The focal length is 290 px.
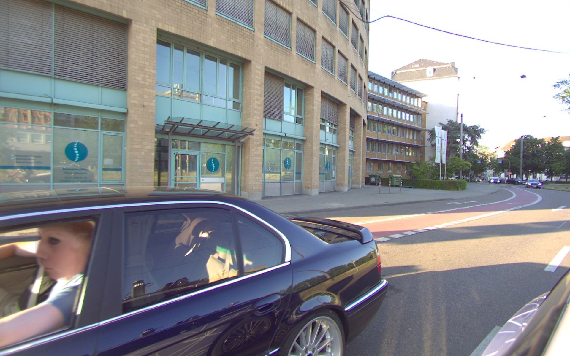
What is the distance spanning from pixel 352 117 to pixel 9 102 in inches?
931

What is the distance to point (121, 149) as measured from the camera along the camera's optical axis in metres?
11.5

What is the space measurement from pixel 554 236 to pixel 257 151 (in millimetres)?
11470

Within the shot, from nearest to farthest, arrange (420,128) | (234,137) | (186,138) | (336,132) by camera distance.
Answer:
(186,138)
(234,137)
(336,132)
(420,128)

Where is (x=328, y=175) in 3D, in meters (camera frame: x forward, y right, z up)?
(24.22, 3.92, -0.07)

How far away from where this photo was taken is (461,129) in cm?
5183

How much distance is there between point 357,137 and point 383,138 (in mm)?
20277

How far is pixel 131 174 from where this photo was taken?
11.1 meters

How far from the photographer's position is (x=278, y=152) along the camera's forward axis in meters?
17.3

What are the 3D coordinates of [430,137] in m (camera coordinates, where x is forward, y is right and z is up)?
(53.28, 27.06, 6.48)

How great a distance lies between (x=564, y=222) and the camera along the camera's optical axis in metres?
10.5

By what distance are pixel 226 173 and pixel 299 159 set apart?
6.20 metres

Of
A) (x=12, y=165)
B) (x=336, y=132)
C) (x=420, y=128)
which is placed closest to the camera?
(x=12, y=165)

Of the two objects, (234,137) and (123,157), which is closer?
(123,157)

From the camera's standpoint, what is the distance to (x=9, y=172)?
9.60 m

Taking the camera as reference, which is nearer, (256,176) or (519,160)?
(256,176)

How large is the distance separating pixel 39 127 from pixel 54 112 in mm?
690

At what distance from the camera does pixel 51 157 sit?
33.4 feet

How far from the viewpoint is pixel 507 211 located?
13613 millimetres

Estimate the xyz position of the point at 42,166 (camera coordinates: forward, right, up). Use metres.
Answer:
(10.06, -8.16, 0.26)

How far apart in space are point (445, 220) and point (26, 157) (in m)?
14.5

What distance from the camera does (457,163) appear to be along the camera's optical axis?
38.1 metres

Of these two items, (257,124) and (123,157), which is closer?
(123,157)
